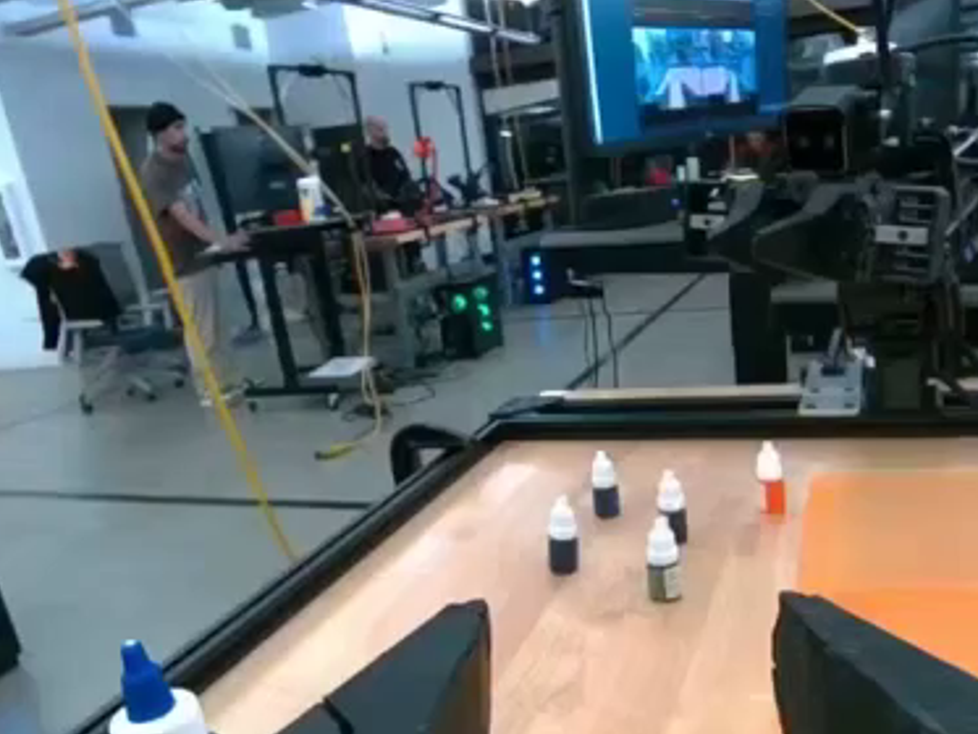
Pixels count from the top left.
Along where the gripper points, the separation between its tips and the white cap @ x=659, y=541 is three hundred fifty-seven millimetres.
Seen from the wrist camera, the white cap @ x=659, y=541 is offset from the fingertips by fifty-four millimetres right.
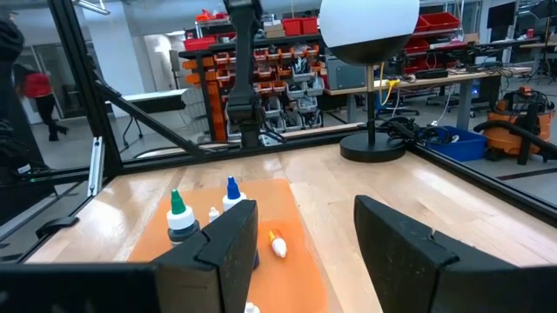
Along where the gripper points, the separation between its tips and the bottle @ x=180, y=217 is one hundred seventy-nine millimetres.
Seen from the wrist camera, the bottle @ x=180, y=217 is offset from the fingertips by one hundred twenty-five millimetres left.
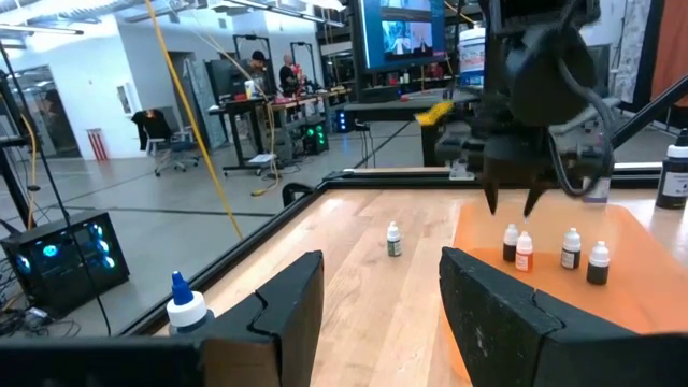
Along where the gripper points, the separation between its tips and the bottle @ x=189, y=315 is one hundred twenty-five millimetres.
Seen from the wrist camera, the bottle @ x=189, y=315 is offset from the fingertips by one hundred thirty-three millimetres left.
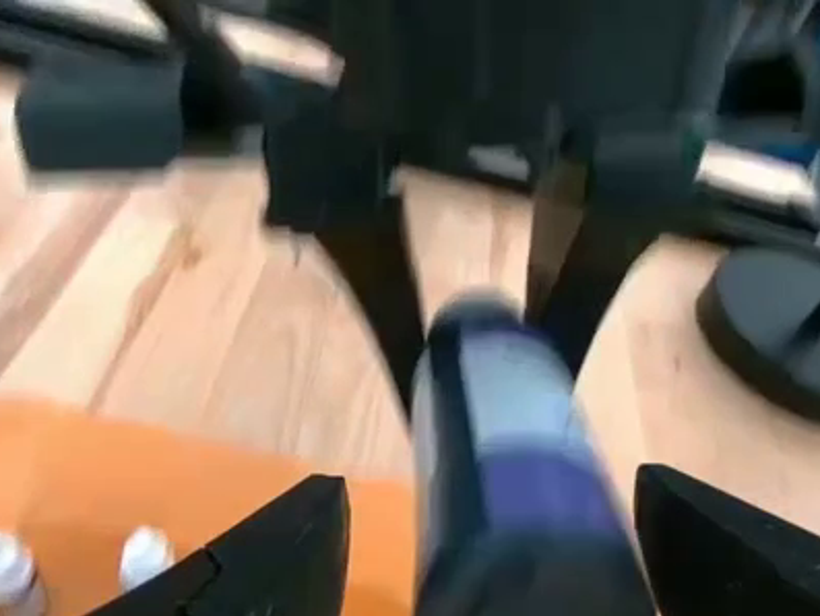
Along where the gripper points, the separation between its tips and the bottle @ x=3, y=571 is eighty-seven millimetres.
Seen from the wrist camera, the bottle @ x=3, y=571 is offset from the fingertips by one hundred fifty-four millimetres left.
